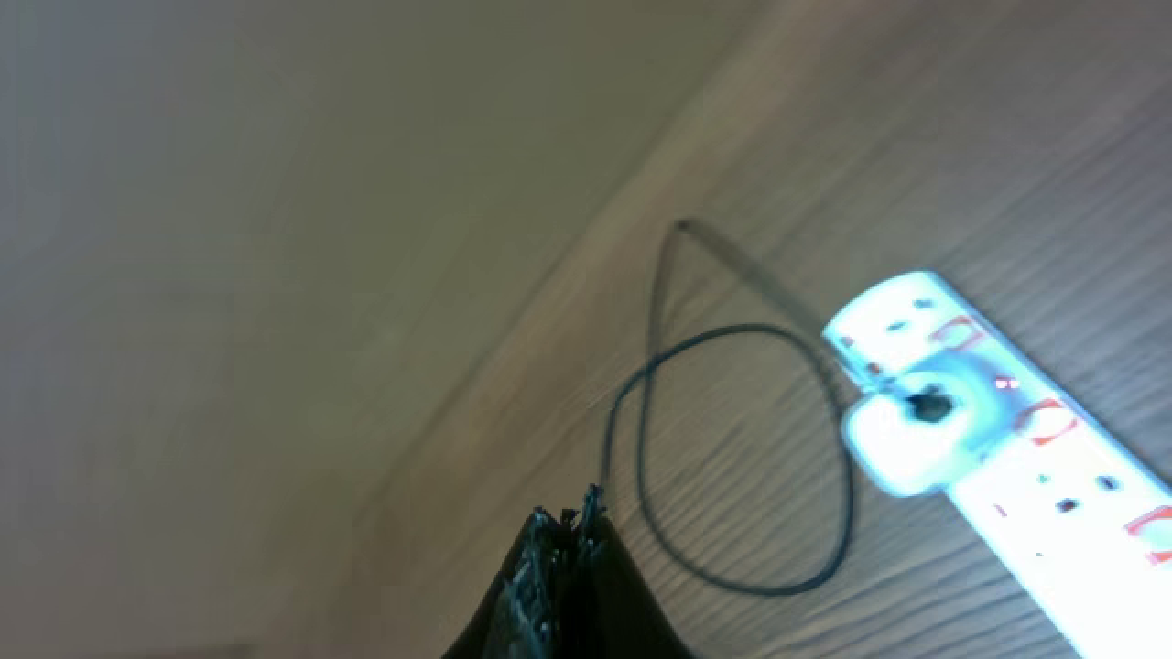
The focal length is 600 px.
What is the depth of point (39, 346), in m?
0.494
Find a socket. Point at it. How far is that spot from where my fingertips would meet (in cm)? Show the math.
Where the fingertips would meet: pixel (579, 545), depth ≈ 9.5 cm
Socket: pixel (1064, 502), depth ≈ 25.1 cm
Ahead = object depth - fingertip depth = 25.1 - 9.5 = 15.6 cm
Right of the fingertips ≈ 20.7 cm
Down from the fingertips ≈ 4.0 cm
Distance = sqrt(ahead^2 + right^2 + down^2) = sqrt(15.6^2 + 20.7^2 + 4.0^2) = 26.2 cm
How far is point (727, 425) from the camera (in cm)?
41.5
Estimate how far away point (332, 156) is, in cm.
45.0
